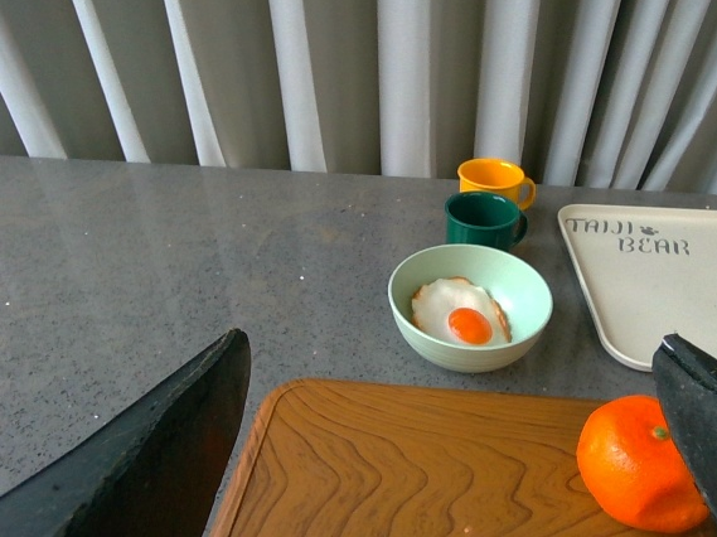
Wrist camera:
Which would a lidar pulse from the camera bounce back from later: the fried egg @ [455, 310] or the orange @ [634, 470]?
The fried egg.
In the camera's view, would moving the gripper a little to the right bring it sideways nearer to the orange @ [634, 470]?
Yes.
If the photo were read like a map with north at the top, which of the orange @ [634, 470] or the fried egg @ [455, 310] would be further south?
The orange.
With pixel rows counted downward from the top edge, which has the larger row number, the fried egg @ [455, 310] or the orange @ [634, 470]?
The orange.
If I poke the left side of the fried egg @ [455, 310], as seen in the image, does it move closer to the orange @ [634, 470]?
Yes.
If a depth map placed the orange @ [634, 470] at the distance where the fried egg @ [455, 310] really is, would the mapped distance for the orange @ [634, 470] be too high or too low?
Too high.
